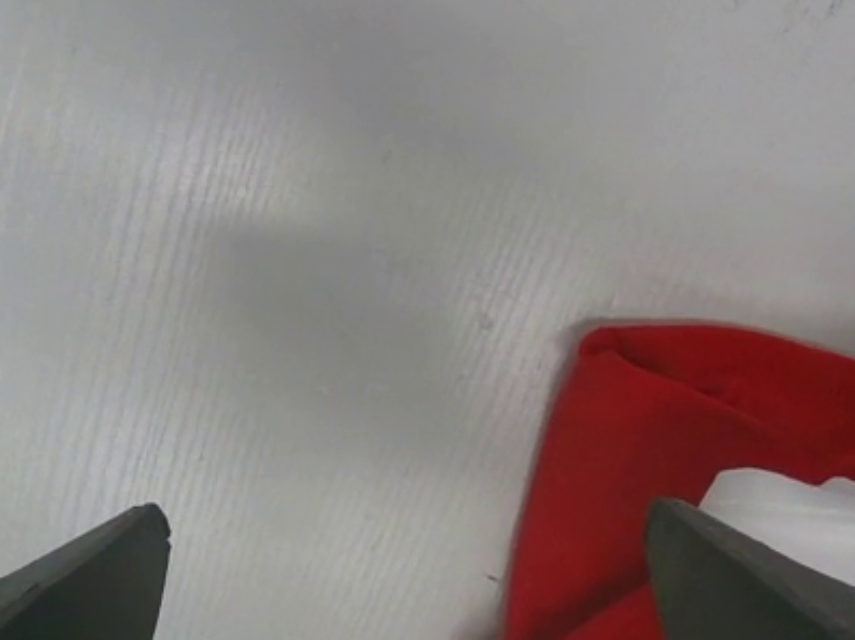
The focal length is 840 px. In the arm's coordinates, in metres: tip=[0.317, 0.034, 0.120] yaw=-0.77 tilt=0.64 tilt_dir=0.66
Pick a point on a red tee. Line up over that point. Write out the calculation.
Red tee: pixel (668, 479)
Going straight down, the gripper lands at: (371, 395)
Gap right in the image ≈ 0.085 m
Gap up in the image ≈ -0.021 m
Image right, in the arm's axes = (cos(yaw), sin(yaw)) = (cos(-0.77), sin(-0.77)) = (0.718, -0.696)
Image up, in the arm's axes = (-sin(yaw), cos(yaw)) = (0.696, 0.718)
Move = gap right * image right + gap up * image up = 0.085 * (0.718, -0.696) + (-0.021) * (0.696, 0.718) = (0.046, -0.074) m
New position = tip + move = (0.317, 0.034) + (0.046, -0.074) = (0.363, -0.040) m
Distance to move = sqrt(0.046^2 + (-0.074)^2) = 0.087 m
Lined up before moving (within 0.02 m)? 0.087 >= 0.02, so no
